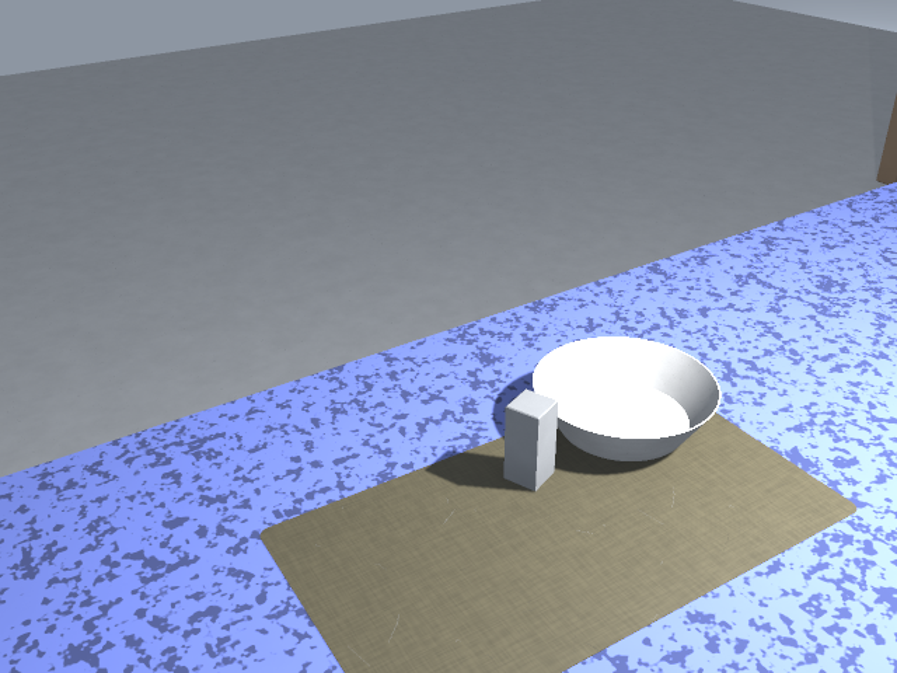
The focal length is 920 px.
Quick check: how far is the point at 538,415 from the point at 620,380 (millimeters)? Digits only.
170
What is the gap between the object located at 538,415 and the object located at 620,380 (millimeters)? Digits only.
15
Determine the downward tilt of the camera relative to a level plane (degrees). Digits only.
30
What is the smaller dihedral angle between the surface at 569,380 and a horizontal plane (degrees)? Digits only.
59
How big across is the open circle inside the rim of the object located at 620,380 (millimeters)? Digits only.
144
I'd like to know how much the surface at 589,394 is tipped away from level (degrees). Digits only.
0
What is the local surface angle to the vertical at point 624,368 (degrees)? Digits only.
30
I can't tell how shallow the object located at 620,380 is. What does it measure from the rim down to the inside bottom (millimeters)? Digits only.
33
